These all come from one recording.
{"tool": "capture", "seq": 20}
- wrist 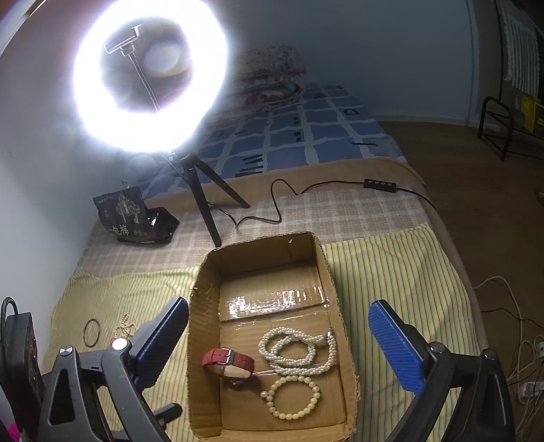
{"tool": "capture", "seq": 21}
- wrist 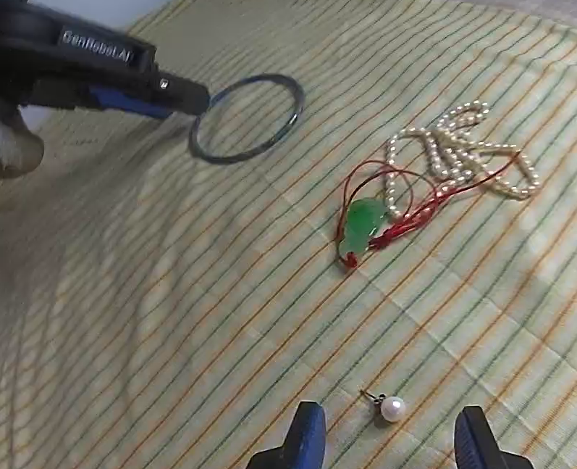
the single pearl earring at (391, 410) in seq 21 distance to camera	136 millimeters.
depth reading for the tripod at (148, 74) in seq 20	239 millimeters.
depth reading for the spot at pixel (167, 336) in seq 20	81 millimeters.
